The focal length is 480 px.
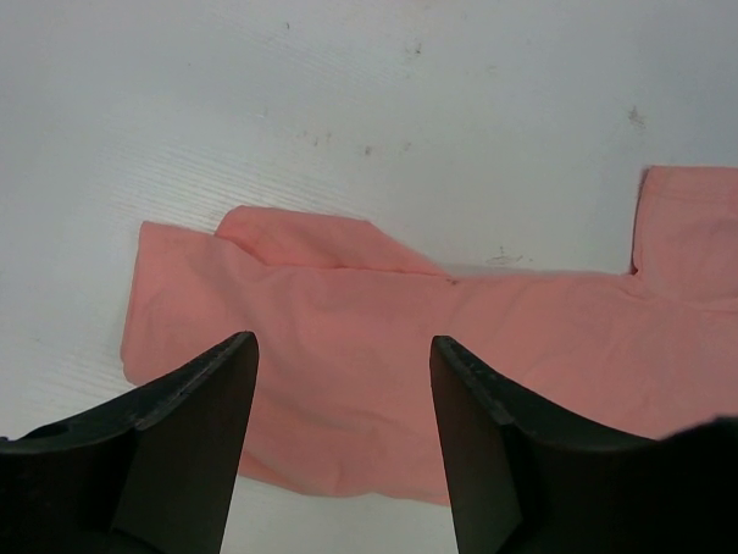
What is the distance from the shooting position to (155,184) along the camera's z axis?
310mm

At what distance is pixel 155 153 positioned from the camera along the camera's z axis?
1.021ft

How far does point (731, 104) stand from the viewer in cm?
41.8

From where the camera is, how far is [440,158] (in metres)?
0.356

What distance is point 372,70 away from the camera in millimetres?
346

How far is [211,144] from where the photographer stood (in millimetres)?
319

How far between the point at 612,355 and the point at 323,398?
23.2 centimetres

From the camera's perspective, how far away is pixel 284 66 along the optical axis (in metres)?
0.332

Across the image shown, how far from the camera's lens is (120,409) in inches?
3.30

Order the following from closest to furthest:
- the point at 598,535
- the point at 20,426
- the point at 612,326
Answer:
the point at 598,535 → the point at 20,426 → the point at 612,326

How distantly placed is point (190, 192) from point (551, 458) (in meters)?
0.302

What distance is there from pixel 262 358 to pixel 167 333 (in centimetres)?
6.3

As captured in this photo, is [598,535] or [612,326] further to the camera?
[612,326]

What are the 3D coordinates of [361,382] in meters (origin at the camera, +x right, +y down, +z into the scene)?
(-0.005, 0.074, 0.333)

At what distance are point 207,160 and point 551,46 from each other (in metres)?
0.279

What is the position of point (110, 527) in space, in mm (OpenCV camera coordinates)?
(-35, 34, 62)

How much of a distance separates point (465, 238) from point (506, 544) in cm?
29.2

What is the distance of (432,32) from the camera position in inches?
14.06

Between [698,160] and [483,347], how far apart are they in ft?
0.826

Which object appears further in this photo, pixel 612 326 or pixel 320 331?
pixel 612 326

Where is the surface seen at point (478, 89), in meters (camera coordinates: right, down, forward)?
(0.083, -0.142, 0.364)

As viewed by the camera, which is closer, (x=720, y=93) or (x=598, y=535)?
(x=598, y=535)

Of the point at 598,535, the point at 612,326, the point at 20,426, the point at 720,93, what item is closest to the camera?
the point at 598,535
